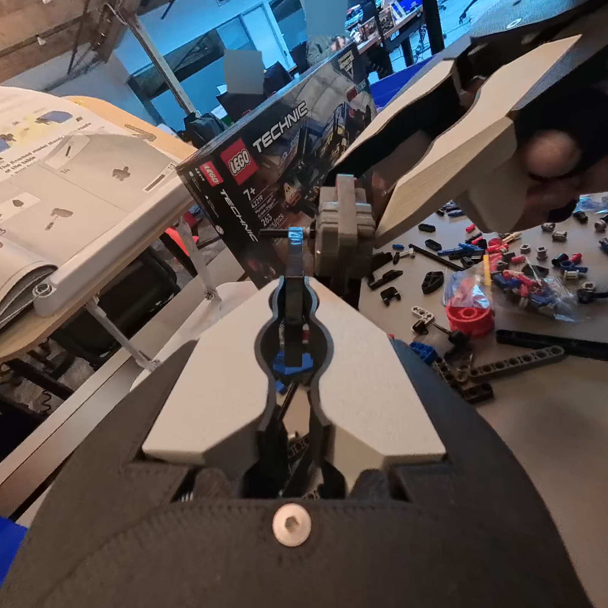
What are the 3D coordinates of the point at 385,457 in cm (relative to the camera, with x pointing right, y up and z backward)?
(1.6, -3.2, -6.2)

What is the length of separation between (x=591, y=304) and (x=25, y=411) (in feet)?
7.205

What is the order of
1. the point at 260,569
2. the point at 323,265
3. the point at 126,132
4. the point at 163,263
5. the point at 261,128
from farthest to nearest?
the point at 163,263
the point at 126,132
the point at 261,128
the point at 323,265
the point at 260,569

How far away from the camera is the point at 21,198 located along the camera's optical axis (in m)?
0.293

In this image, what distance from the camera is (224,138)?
0.273 metres

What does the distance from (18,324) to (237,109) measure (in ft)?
10.724

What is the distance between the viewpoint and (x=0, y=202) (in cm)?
28.4

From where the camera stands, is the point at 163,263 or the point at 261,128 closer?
the point at 261,128

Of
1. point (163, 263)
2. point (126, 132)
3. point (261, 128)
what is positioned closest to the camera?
point (261, 128)

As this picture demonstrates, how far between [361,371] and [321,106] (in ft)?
1.145

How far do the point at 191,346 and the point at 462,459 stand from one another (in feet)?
0.245

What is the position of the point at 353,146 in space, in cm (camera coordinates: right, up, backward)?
(2.8, 9.2, -18.3)

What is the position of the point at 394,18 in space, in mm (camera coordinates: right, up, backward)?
(762, 2435, -2722)

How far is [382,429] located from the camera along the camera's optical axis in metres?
0.068

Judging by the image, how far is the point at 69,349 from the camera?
48.26 inches

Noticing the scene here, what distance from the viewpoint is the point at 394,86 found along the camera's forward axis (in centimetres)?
59.6

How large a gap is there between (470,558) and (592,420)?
7.20 inches

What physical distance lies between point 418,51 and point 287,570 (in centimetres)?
469.2

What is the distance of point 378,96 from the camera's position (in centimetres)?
62.8

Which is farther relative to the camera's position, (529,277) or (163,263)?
(163,263)

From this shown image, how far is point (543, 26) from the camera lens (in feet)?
0.438

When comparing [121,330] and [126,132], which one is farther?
[121,330]

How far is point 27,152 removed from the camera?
33.1cm
